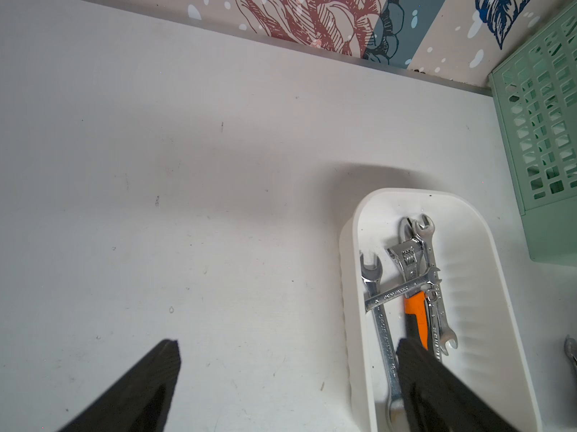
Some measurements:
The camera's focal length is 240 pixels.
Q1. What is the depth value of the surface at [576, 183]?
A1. 310 mm

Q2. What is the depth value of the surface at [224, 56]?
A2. 352 mm

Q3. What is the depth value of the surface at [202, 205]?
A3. 284 mm

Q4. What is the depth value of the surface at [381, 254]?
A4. 309 mm

